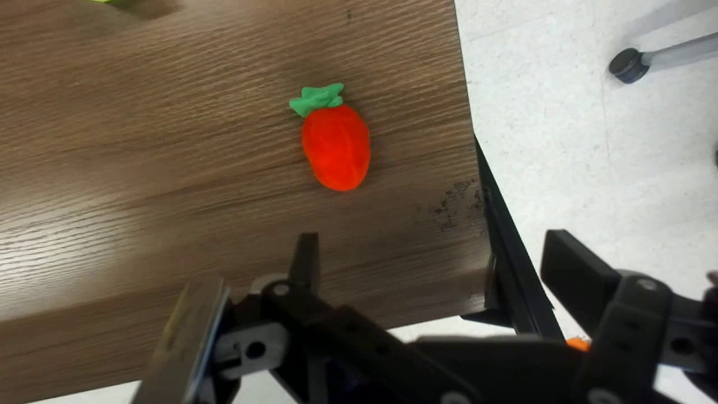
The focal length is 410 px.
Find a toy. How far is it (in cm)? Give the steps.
Pixel: (337, 148)
Endpoints: (319, 87), (351, 189)
Span in the image = √((351 - 319)² + (189 - 87)²) = 107 px
Real span ≈ 7.5 cm
Depth = focal length × real span / span in the image = 410 × 7.5 / 107 = 28.7 cm
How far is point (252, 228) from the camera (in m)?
0.332
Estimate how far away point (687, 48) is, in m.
0.866
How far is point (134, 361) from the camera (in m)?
0.384
